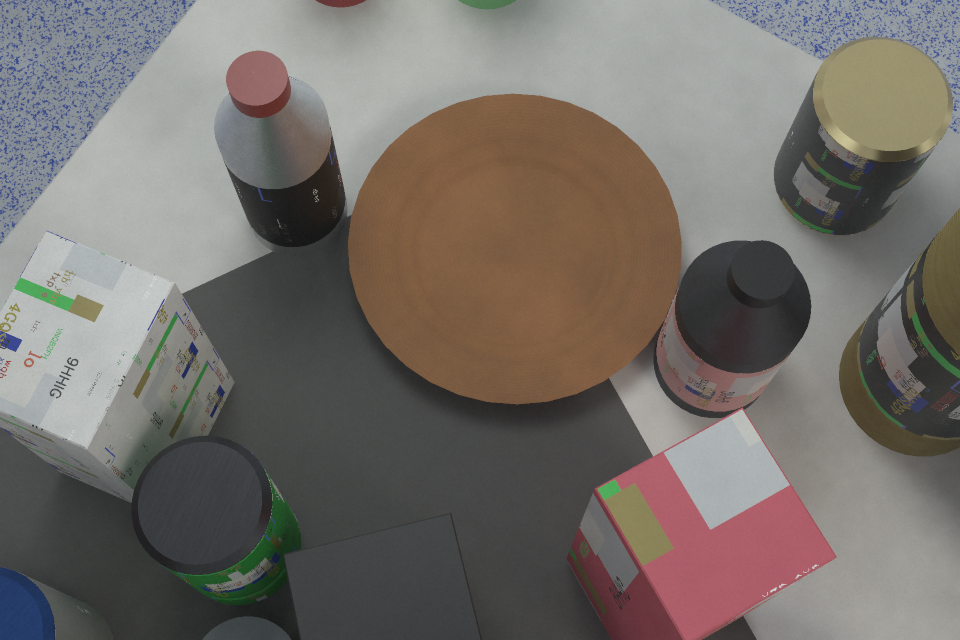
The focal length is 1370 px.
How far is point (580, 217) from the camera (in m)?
0.813
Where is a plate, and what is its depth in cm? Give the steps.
Position in the image: (514, 248)
Edges: (348, 249), (681, 249)
Size in pixels = 681 − 348 = 333 px
Real size ≈ 19.3 cm
Distance = focal length × real size ÷ size in pixels = 1370 × 19.3 ÷ 333 = 79.4 cm
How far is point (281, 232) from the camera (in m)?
0.774
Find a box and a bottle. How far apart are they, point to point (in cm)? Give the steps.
Box: pixel (694, 537), depth ≈ 56.4 cm
Bottle: pixel (280, 156), depth ≈ 69.4 cm
Offset in the image plane ≈ 25.6 cm
Depth offset = 69.4 − 56.4 = 13.0 cm
Straight-line distance = √(offset in the image plane² + depth offset²) = √(25.6² + 13.0²) = 28.7 cm
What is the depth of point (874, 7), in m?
1.907
